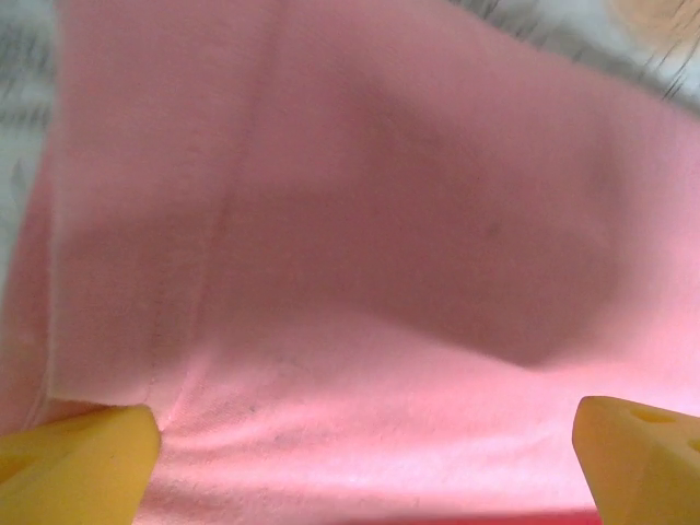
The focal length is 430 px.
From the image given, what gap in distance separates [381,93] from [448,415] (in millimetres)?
79

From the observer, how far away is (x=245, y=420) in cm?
9.7

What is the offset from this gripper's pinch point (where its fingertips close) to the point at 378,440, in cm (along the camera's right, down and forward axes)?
(0.5, 1.0, 1.3)

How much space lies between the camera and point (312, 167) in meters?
0.087

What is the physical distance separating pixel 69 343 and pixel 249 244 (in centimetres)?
4.1

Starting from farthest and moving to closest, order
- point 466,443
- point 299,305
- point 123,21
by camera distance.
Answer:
point 466,443 > point 299,305 > point 123,21

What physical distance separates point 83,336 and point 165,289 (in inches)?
0.74

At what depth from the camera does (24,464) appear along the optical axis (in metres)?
0.070

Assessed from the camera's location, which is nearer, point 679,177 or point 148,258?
point 148,258

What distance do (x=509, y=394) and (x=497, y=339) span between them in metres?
0.017

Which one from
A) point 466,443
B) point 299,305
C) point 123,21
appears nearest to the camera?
point 123,21

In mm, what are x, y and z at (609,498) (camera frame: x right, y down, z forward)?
(49, 45, 81)

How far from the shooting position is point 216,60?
0.078 m

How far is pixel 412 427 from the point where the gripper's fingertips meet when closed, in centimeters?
2.0

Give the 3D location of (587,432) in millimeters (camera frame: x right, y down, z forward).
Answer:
(49, 35, 88)

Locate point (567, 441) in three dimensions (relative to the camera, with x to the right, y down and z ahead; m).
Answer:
(0.063, 0.053, 0.125)

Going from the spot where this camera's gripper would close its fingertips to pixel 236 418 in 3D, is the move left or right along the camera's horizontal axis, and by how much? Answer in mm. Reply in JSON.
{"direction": "left", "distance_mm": 28}

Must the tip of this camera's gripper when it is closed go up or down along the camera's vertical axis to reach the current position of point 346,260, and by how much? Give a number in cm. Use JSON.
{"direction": "up", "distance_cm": 3.5}

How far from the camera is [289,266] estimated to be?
0.092 m

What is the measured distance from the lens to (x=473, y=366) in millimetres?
107

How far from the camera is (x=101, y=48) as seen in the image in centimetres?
7.4

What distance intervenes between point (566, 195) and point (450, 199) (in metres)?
0.030

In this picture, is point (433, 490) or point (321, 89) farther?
point (433, 490)

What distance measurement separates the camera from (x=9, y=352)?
0.084 meters

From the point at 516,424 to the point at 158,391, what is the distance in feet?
0.305

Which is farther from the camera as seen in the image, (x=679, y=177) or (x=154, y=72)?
(x=679, y=177)

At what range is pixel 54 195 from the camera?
7.9cm
